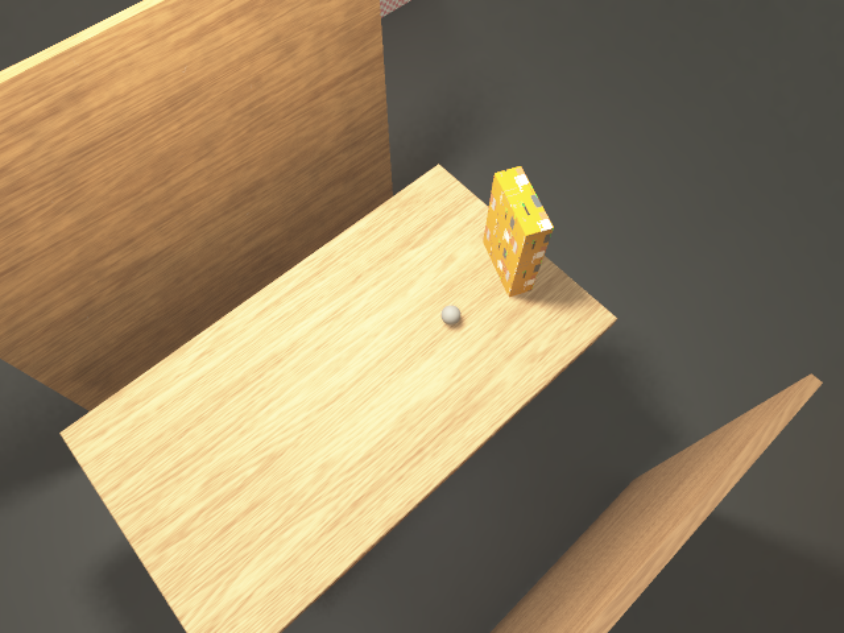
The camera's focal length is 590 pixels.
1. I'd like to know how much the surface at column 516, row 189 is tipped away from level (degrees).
Roughly 0 degrees.
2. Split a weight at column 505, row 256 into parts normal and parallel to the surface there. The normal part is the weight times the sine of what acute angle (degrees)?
Roughly 0 degrees.
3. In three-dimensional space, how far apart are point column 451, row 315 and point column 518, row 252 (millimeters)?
Roughly 185 mm.
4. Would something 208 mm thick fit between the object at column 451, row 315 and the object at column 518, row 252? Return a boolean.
False
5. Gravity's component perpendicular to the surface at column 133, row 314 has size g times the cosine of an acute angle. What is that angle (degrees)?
Roughly 90 degrees.
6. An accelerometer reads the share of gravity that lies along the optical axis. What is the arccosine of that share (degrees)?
Roughly 26 degrees.
